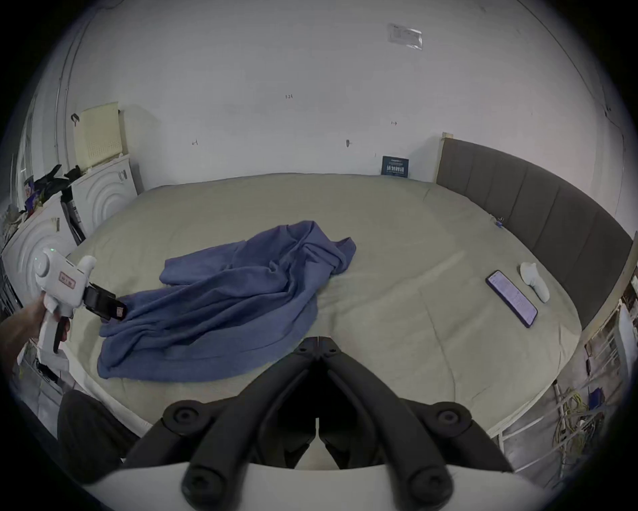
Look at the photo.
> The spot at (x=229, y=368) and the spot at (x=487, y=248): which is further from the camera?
spot at (x=487, y=248)
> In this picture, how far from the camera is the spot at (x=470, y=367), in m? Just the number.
0.192
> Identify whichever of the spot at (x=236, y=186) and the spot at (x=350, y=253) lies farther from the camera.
spot at (x=236, y=186)
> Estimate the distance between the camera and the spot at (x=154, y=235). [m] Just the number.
0.464
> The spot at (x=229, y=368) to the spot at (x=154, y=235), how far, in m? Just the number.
0.532
